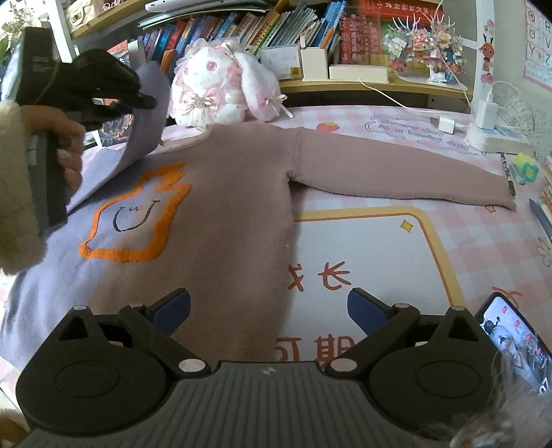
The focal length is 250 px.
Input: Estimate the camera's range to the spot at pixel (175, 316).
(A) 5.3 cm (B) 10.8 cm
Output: (B)
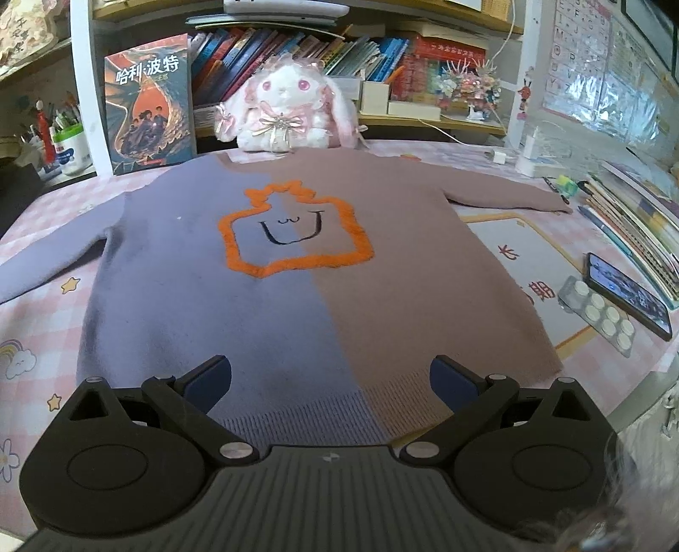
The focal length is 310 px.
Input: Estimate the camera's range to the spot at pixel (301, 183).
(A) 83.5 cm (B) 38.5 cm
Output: (B)
